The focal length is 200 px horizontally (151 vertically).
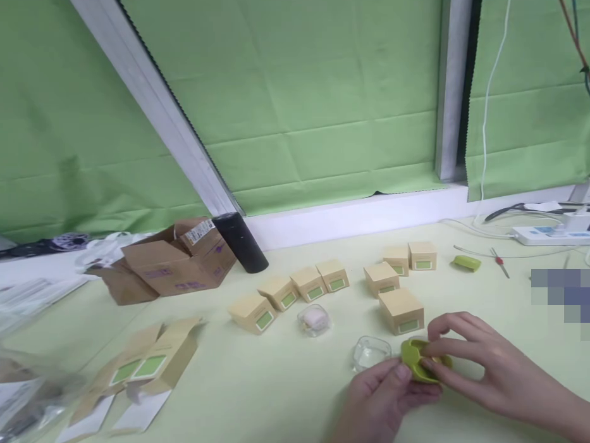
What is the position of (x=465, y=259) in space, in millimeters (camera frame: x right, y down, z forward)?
(361, 109, 375)

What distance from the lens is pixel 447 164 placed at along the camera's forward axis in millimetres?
570

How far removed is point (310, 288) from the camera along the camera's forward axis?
419mm

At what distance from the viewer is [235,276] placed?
627 millimetres

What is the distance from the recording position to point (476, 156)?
49.6 cm

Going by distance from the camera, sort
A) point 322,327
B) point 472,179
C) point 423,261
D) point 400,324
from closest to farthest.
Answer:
point 400,324
point 322,327
point 423,261
point 472,179

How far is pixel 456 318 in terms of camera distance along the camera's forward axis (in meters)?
0.20

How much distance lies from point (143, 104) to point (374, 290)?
77.6cm

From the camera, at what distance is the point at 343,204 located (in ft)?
2.06

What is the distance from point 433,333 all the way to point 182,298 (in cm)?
57.1

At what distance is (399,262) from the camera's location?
411 mm

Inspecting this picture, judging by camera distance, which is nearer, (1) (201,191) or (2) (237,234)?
(2) (237,234)

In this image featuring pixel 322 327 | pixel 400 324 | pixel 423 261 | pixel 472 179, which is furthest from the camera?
pixel 472 179

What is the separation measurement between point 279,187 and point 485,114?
0.64 metres

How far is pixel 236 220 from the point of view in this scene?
1.733 ft

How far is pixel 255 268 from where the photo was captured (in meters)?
0.60

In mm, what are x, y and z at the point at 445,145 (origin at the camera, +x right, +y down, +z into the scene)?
(456, -311, 536)

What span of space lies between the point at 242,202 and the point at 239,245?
0.26 meters

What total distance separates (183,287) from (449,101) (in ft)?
3.15

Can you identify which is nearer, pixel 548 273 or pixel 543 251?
pixel 548 273

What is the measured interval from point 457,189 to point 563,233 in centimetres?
28.4

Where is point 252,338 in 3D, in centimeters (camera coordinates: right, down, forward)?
(-7.1, 27.0, 38.1)

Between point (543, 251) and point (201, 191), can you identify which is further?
point (201, 191)
